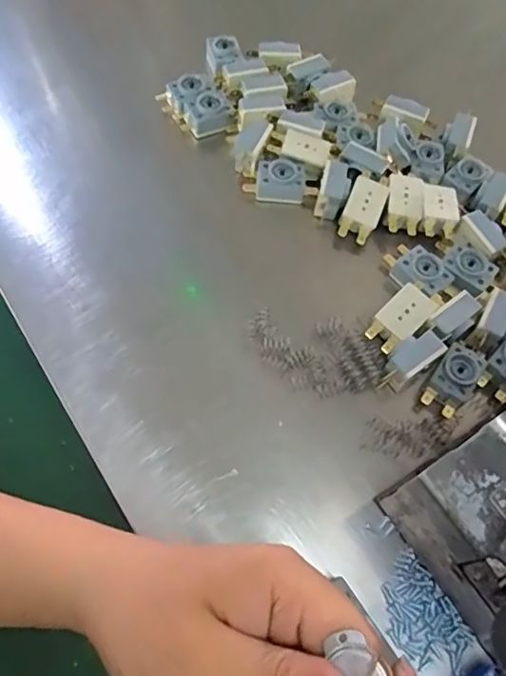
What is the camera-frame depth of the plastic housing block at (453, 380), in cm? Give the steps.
Opposite edges: (481, 354), (442, 416)
Real size across the line of sight ≈ 4.8 cm
Size in the image = sqrt((481 - 442)^2 + (416 - 354)^2) = 73 px
Focal length ≈ 540 px
Depth = focal length * real size / size in the image = 540 * 4.8 / 73 = 35.5 cm
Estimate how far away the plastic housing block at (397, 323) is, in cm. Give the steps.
Opposite edges: (368, 339), (418, 288)
Real size across the line of sight ≈ 4.9 cm
Size in the image = sqrt((418 - 368)^2 + (339 - 288)^2) = 71 px
Depth = focal length * real size / size in the image = 540 * 4.9 / 71 = 37.3 cm
